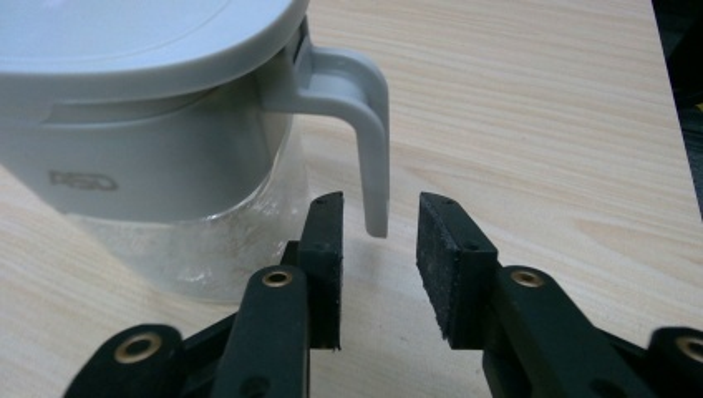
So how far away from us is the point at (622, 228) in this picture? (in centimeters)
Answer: The point at (622, 228) sits about 17.4 centimeters away.
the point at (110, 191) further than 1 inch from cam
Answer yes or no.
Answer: Yes
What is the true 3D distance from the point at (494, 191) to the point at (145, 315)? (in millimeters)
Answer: About 175 millimeters, straight-line.
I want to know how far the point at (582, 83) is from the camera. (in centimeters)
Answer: The point at (582, 83) sits about 23.9 centimeters away.
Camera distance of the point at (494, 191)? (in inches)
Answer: 7.4 inches or so.
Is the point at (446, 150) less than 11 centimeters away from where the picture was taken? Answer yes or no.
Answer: No
